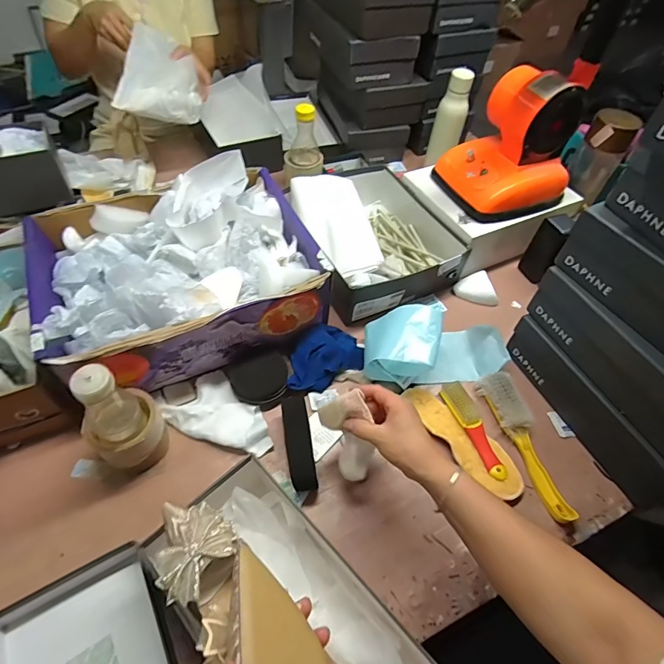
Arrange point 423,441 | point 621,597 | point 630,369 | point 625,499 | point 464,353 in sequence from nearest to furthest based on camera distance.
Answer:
point 621,597 < point 423,441 < point 630,369 < point 625,499 < point 464,353

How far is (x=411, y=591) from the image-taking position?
0.506 m

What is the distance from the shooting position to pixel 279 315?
2.167 feet

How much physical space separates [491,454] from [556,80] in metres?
0.616

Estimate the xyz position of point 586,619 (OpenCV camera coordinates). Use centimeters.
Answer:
(21.0, 23.7, 34.3)

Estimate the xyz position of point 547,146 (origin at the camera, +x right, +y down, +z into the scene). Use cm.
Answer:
(39.0, -33.6, 75.4)

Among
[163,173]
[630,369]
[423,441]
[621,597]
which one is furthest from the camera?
[163,173]

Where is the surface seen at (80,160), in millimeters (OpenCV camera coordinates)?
(-563, -384, 932)

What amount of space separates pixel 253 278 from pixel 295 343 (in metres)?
0.126

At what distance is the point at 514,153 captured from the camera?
0.742 metres

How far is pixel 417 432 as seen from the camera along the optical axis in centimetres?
46.5

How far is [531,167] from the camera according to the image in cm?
76.3

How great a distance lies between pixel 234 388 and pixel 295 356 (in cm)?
11.0

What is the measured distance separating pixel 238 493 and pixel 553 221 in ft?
2.289

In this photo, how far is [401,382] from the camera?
26.26 inches

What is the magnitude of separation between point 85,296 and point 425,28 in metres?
0.842

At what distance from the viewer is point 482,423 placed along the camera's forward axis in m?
0.627

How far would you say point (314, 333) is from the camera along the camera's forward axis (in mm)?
691

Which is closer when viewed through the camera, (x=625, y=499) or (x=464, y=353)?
(x=625, y=499)

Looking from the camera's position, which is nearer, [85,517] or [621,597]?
[621,597]

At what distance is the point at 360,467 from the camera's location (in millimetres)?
529

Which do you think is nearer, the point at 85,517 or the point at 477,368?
the point at 85,517

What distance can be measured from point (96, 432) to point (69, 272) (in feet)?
0.835
